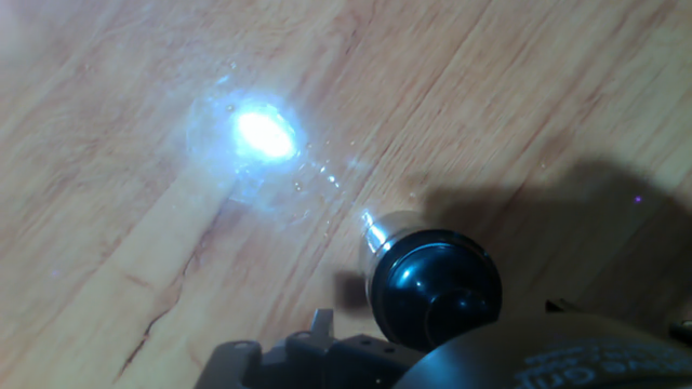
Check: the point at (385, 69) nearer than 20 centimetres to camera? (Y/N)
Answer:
N.
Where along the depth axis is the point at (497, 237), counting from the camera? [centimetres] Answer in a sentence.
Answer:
The distance from the camera to the point at (497, 237) is 35 centimetres.
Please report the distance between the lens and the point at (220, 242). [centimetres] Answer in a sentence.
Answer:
The camera is separated from the point at (220, 242) by 34 centimetres.
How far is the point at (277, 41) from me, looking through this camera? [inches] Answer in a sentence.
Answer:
The range from the camera to the point at (277, 41) is 13 inches.
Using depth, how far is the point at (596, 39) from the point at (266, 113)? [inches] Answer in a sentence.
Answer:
Going straight from the point at (596, 39) to the point at (266, 113) covers 9 inches.
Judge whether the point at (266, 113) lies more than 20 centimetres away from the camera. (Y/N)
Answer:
Y.
